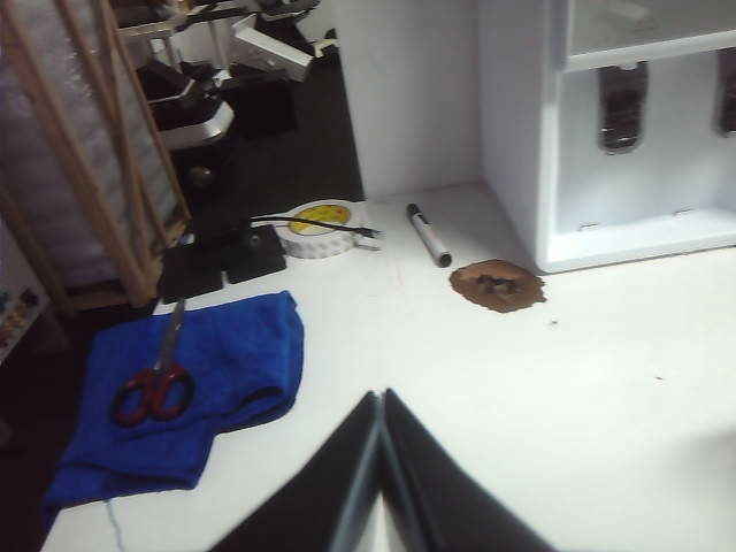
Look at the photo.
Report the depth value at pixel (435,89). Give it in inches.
27 in.
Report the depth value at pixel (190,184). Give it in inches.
113 in.
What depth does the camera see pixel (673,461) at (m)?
0.37 m.
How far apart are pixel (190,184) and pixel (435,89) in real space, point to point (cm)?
246 cm.
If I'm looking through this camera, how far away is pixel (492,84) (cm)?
63 cm.
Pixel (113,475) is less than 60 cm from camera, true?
Yep.
